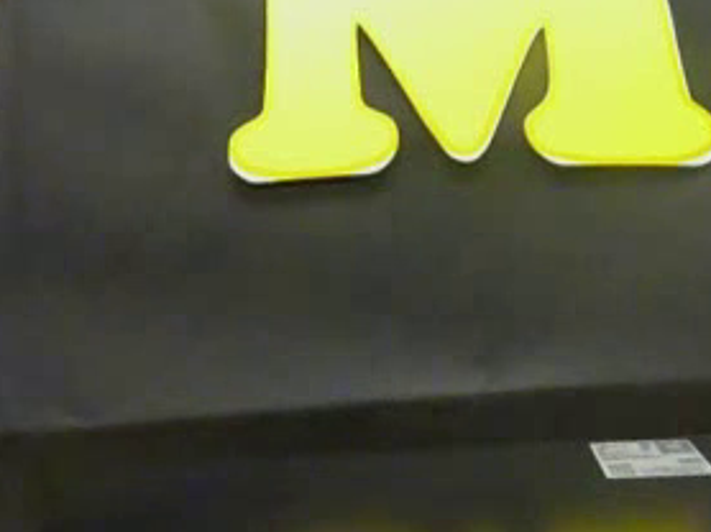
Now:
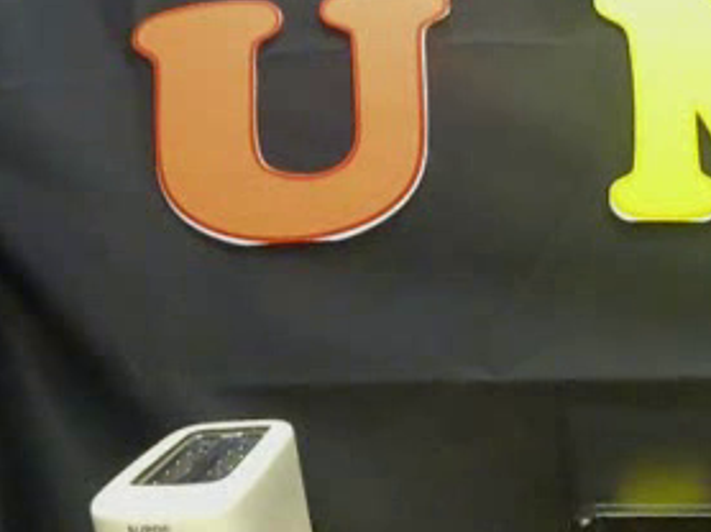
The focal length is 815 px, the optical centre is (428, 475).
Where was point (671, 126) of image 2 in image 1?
[320, 48]
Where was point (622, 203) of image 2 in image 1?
[247, 158]
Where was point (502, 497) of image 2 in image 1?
out of view
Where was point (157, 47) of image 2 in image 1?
out of view
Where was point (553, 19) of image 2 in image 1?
out of view
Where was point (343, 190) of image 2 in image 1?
out of view
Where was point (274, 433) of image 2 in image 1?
out of view
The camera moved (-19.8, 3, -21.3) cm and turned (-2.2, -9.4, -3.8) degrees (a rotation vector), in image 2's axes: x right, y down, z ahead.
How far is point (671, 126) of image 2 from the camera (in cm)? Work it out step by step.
Same point in image 1: (320, 48)
Lens distortion: too large to triangulate
Estimated depth ≈ 67.0 cm
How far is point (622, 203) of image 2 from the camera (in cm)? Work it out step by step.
Same point in image 1: (247, 158)
Lens distortion: too large to triangulate
Estimated depth ≈ 70.2 cm
